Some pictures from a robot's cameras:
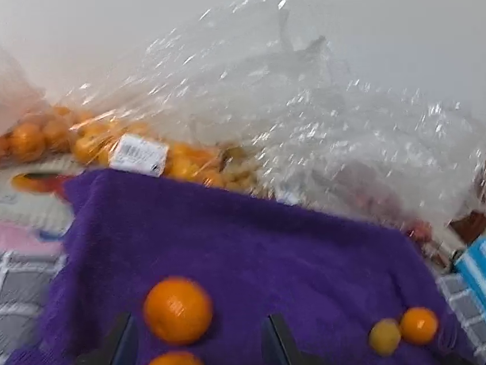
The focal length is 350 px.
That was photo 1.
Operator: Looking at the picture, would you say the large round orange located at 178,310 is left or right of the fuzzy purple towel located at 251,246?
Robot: left
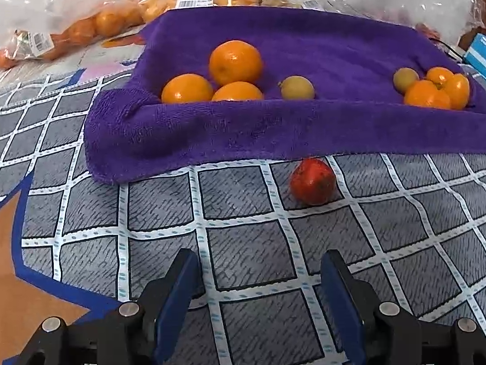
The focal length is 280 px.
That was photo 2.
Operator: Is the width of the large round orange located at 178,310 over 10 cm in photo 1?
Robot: No.
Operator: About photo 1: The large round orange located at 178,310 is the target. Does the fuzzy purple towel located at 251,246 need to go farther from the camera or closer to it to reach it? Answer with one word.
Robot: closer
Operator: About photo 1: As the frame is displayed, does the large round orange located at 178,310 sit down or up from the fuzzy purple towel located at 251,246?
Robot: down
